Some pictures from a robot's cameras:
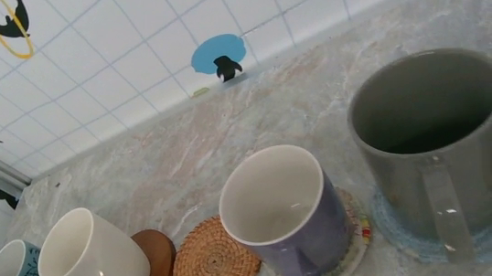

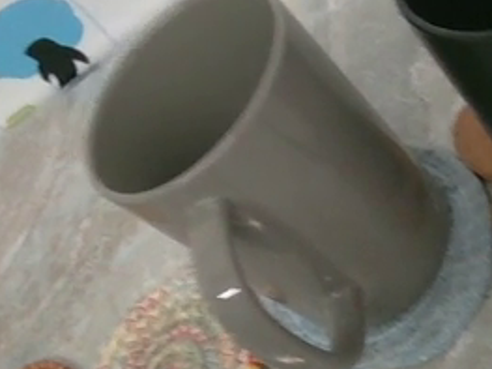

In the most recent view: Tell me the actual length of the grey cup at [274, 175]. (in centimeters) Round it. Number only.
13
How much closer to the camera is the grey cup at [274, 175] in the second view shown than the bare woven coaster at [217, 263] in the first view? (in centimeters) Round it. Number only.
17
